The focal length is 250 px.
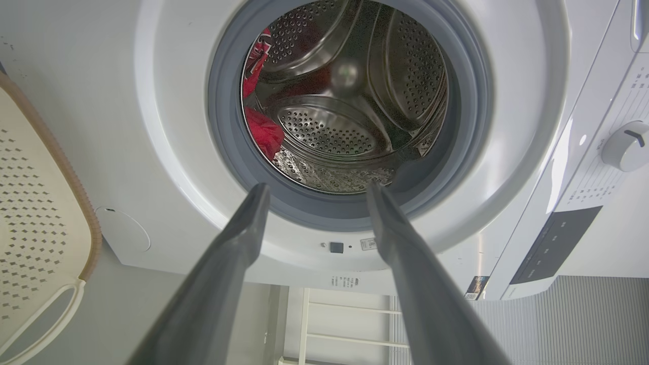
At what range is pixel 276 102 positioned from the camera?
2.309 ft

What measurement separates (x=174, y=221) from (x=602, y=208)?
0.65 m

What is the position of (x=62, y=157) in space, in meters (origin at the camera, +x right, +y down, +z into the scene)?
(-0.323, -0.023, 0.298)

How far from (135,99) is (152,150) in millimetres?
72

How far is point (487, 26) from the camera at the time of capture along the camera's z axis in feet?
0.80

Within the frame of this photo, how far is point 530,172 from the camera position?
0.30 meters

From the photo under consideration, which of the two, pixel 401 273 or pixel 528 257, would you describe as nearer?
pixel 401 273

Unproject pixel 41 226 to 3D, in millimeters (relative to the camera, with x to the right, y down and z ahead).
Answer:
(-395, 70, 333)

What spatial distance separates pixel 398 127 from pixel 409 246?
2.173ft

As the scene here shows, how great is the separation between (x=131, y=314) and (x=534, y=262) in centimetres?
82.6

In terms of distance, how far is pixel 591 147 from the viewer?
0.28 meters

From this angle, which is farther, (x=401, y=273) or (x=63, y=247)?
(x=63, y=247)

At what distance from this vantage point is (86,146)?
14.28 inches

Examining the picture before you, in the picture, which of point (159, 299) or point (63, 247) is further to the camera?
point (159, 299)

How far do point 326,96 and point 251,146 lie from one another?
32.6 centimetres

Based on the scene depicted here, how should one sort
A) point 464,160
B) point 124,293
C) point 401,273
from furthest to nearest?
point 124,293
point 464,160
point 401,273

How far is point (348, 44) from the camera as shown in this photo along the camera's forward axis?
0.60 m

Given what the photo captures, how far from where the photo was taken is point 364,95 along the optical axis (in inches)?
26.01

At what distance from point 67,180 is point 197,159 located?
0.16m

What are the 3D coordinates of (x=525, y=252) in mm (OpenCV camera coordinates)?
(305, 115, 370)

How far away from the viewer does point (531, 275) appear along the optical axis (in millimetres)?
400

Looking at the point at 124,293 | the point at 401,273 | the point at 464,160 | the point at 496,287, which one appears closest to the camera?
the point at 401,273

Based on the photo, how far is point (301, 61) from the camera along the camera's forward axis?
0.64m
